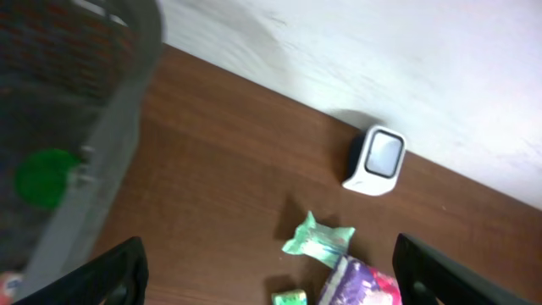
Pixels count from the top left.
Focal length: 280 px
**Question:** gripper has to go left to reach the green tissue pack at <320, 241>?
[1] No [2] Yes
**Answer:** [1] No

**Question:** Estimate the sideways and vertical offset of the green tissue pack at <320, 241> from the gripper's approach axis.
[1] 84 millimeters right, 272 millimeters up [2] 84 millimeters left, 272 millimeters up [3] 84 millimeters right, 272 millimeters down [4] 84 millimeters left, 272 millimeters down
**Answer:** [3] 84 millimeters right, 272 millimeters down

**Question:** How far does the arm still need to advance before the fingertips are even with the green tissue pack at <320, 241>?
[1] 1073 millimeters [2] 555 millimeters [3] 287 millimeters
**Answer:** [3] 287 millimeters

